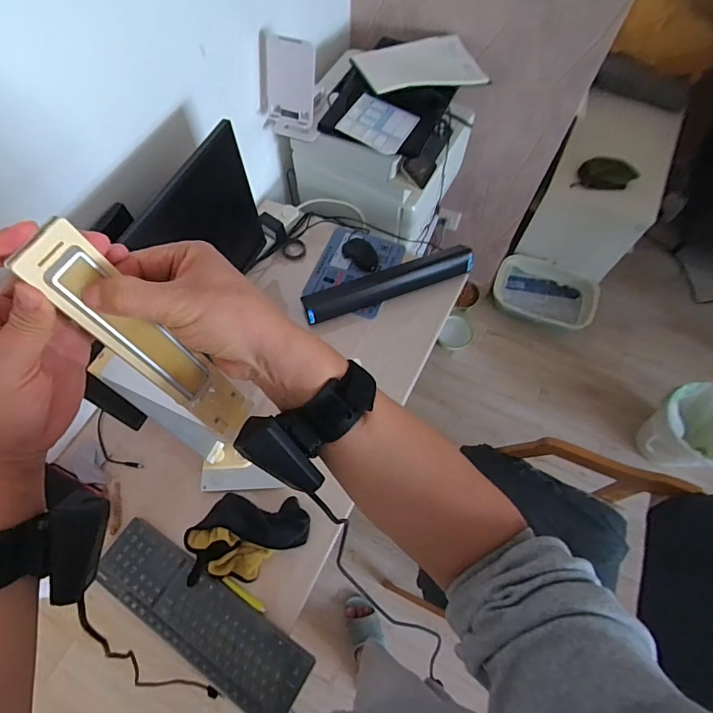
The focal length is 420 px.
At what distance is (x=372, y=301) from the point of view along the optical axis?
104.4cm

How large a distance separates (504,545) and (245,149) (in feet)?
3.53

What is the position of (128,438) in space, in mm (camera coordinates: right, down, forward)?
(-512, 183, 905)

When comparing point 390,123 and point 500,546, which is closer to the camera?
point 500,546

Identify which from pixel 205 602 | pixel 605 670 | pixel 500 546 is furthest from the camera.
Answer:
pixel 205 602

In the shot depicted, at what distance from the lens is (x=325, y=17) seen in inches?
46.73

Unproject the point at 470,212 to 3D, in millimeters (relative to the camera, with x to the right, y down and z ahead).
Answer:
(422, -545, 1668)

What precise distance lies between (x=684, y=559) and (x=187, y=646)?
1.08 m

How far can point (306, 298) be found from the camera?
1.00 metres

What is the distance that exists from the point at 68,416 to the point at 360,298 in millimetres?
793

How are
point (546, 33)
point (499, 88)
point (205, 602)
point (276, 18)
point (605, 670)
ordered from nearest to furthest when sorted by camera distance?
point (605, 670)
point (205, 602)
point (276, 18)
point (546, 33)
point (499, 88)

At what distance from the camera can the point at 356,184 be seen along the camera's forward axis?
114.6 cm

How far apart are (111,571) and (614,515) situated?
1176 mm

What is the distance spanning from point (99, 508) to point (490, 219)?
5.430 feet

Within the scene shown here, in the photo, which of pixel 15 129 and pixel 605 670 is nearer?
pixel 605 670

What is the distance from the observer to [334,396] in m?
0.30

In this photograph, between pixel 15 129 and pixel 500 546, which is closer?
pixel 500 546

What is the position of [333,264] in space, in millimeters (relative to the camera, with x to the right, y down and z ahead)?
(-67, -238, 1108)

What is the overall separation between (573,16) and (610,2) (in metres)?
0.08

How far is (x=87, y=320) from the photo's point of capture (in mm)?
259

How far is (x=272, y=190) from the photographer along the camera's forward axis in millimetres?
1230

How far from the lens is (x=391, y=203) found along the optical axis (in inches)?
44.92

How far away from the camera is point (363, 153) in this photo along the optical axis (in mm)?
1044
